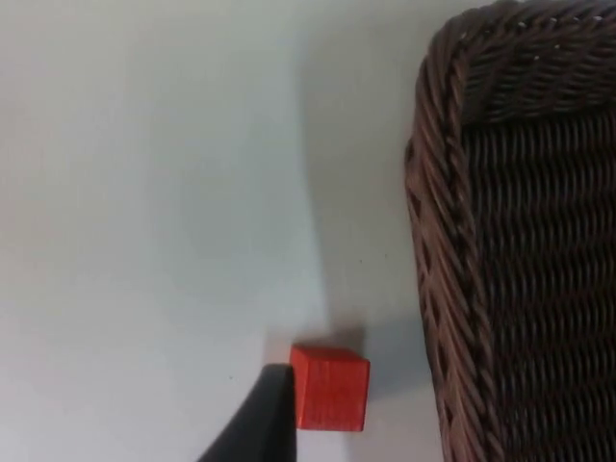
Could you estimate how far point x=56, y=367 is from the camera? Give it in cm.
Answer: 23.3 centimeters
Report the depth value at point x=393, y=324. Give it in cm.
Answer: 27.6 centimeters
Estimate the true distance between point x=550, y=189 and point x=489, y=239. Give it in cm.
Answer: 4.2 centimeters
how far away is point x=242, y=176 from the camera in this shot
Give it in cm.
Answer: 25.5 centimeters
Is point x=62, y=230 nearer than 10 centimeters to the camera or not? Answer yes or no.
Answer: no
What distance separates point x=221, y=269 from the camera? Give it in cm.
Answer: 25.2 centimeters
